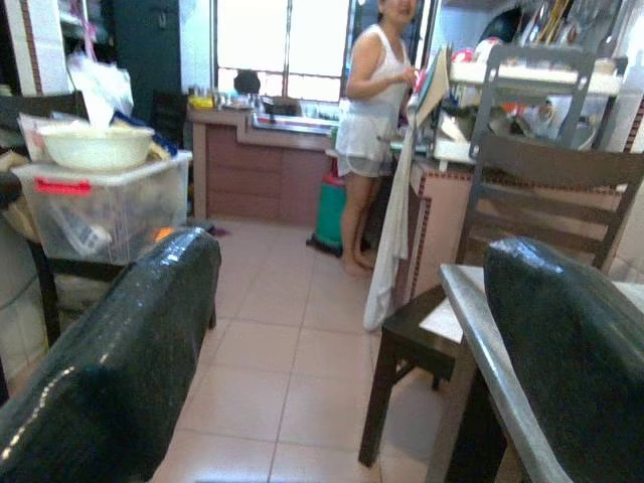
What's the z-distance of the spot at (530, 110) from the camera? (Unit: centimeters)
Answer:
119.2cm
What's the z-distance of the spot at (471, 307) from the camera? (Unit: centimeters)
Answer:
39.5cm
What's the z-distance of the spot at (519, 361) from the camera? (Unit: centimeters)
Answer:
8.6cm
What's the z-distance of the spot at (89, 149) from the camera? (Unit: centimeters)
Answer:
93.9cm
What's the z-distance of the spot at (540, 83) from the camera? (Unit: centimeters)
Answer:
104.0cm
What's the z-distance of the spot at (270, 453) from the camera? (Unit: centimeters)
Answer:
102.3cm
